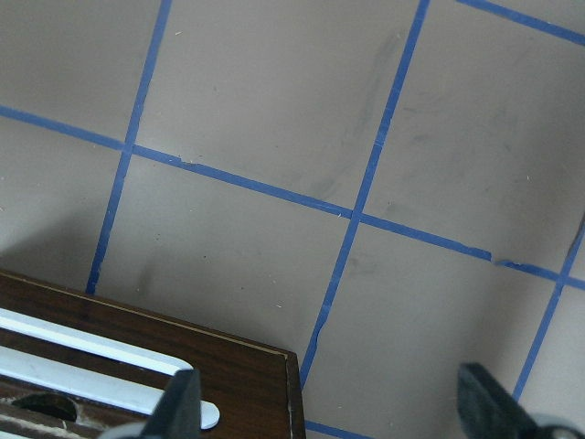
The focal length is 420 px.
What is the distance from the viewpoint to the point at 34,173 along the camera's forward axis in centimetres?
43.2

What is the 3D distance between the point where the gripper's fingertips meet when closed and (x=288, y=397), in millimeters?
236

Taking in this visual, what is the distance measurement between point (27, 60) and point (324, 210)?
13.11 inches

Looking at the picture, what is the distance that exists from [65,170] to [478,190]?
431 millimetres

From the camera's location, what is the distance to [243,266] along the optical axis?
0.45 m

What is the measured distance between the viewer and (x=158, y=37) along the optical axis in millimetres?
420

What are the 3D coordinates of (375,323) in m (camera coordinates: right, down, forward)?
(0.085, 0.117, 0.463)

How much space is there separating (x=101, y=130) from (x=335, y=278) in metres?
0.29

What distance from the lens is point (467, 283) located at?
0.46 metres

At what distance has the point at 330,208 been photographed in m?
0.45

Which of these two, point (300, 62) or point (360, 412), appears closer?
point (300, 62)

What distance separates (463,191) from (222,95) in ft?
0.89

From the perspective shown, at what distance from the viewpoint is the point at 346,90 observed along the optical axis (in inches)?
17.00

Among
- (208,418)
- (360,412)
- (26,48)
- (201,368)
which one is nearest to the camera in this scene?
(208,418)

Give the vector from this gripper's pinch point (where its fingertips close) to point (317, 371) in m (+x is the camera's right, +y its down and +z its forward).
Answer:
(0.011, 0.111, 0.307)

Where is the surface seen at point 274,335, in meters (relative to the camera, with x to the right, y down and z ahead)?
(-0.025, 0.129, 0.460)

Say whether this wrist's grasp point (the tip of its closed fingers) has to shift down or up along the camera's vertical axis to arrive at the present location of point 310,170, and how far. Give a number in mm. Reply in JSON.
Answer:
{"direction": "up", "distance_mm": 108}

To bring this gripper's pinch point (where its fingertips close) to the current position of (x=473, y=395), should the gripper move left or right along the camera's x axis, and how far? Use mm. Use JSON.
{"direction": "right", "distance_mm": 44}

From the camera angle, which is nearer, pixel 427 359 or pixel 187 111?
pixel 187 111

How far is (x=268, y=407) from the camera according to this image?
34.9cm

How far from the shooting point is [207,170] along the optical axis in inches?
17.22

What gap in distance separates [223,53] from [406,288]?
1.021 ft

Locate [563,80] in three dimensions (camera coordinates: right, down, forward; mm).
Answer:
(277, -143, 438)

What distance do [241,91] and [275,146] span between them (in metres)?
0.07

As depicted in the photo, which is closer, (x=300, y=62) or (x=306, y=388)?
(x=300, y=62)

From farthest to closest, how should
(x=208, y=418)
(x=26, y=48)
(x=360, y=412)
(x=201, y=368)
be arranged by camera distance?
(x=360, y=412) → (x=26, y=48) → (x=201, y=368) → (x=208, y=418)

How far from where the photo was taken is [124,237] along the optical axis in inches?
17.43
